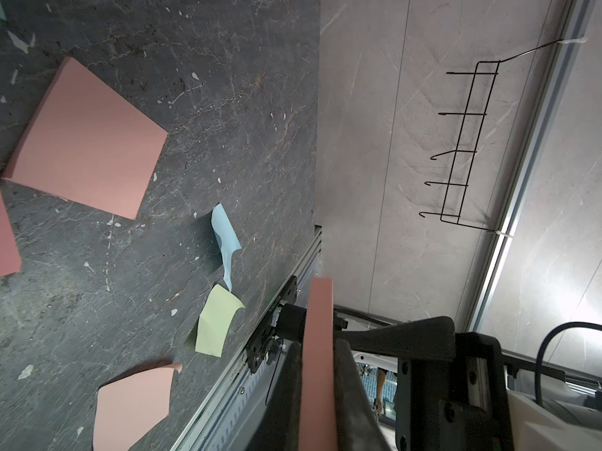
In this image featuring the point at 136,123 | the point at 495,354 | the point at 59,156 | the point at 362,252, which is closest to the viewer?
the point at 495,354

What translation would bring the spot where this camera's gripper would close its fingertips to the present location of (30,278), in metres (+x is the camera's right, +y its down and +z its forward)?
(-0.169, -0.017, 0.068)

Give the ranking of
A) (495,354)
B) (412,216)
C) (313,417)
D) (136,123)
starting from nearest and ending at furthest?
(313,417)
(495,354)
(136,123)
(412,216)

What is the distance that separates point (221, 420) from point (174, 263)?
0.276m

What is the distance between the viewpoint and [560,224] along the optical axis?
1.766 ft

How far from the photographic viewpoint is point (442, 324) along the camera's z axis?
119 mm

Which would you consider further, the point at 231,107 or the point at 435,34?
the point at 435,34

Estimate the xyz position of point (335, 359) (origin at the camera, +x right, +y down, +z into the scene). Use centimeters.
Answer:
(1.0, 3.7, 7.6)

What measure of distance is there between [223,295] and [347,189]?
46.5cm

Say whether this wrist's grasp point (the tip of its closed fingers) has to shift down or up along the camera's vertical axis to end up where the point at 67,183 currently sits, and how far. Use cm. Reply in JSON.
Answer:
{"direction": "up", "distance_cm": 7.2}

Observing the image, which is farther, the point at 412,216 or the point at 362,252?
the point at 362,252

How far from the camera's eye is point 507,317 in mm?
668

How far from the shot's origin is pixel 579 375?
0.654m

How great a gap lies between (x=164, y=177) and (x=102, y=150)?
0.057 m

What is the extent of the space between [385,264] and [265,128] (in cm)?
54.1

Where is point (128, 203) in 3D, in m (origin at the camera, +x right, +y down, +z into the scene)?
(-0.133, -0.016, 0.207)

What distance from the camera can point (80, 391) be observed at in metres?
0.205

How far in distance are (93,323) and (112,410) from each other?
8.1cm

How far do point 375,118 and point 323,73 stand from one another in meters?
0.166

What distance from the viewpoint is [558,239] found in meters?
0.551

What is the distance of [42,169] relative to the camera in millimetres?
158

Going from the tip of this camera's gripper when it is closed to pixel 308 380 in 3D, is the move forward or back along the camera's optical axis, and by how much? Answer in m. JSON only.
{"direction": "back", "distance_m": 0.024}

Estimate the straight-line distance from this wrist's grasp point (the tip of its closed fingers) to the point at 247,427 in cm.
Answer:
50.9

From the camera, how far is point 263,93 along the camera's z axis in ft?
1.193

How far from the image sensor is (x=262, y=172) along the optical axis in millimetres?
397

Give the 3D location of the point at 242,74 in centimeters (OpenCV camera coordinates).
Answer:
(-7.2, -17.7, 31.5)

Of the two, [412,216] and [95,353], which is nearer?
[95,353]
